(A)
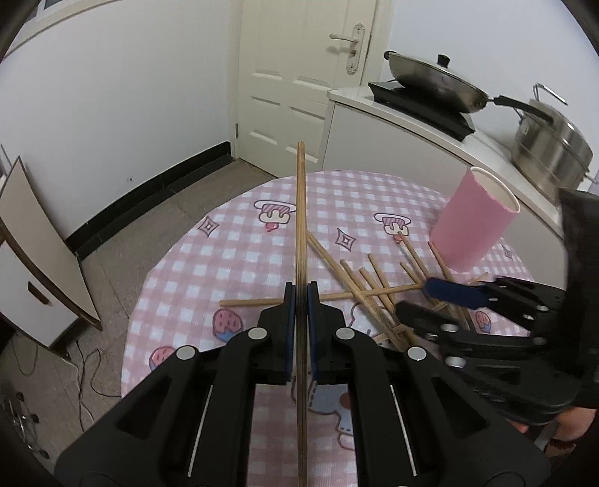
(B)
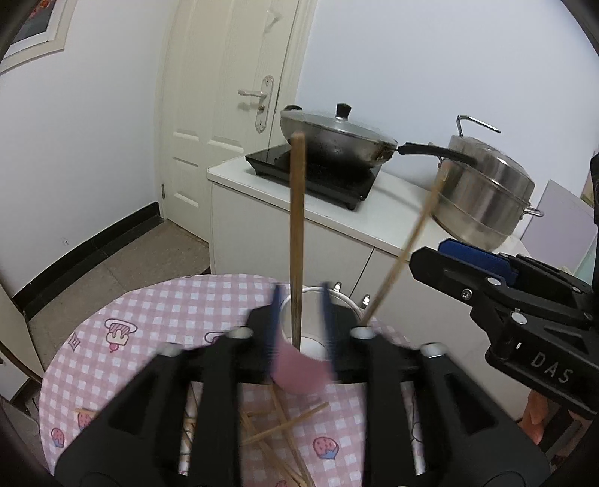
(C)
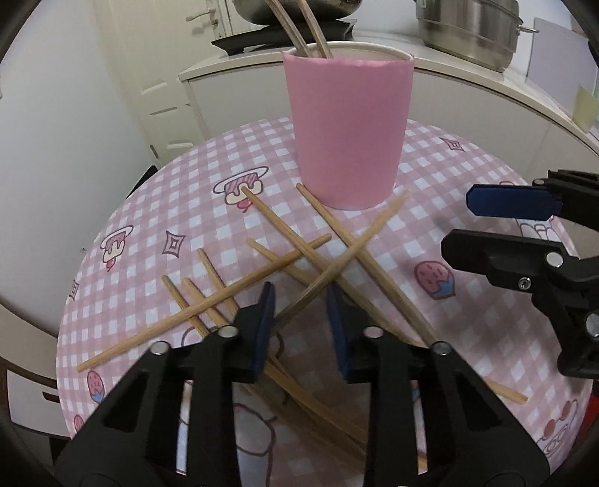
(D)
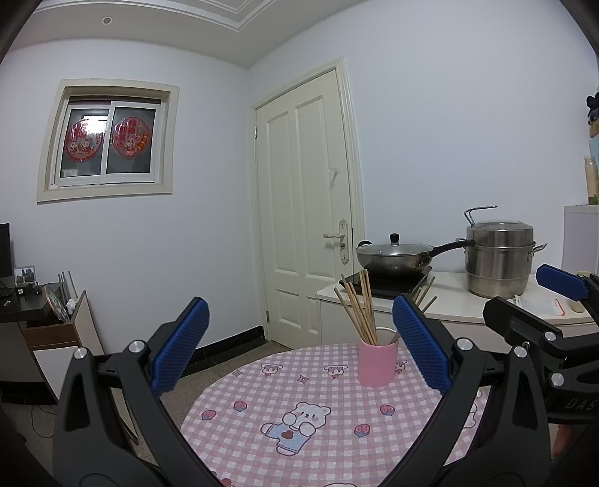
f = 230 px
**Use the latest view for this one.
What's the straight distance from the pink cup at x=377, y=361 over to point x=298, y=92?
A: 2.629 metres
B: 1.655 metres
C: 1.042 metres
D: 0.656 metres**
B

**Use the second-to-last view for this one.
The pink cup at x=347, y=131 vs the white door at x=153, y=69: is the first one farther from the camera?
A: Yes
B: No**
B

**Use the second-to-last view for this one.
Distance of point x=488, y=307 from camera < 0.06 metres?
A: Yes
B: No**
B

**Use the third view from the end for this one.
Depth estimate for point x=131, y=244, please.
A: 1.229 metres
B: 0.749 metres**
A

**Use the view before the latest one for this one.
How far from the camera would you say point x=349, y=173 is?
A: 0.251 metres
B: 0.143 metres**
B

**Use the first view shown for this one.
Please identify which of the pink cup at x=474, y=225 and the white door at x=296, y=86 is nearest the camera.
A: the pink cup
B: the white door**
A

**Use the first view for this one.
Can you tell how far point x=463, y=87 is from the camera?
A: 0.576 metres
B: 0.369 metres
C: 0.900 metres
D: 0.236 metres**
B

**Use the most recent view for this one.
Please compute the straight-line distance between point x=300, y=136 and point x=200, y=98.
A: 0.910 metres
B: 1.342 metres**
A

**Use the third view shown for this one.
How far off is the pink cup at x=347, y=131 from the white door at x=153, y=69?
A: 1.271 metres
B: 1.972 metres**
A

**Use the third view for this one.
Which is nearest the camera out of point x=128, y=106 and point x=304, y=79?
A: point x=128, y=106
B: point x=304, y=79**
B

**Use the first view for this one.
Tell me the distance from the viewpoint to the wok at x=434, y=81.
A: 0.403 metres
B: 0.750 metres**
A

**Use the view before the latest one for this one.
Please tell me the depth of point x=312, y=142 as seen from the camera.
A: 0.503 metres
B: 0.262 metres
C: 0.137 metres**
C

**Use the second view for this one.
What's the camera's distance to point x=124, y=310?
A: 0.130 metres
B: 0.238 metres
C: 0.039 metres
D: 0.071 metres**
B

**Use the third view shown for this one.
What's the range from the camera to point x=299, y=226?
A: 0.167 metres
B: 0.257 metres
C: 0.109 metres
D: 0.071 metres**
A

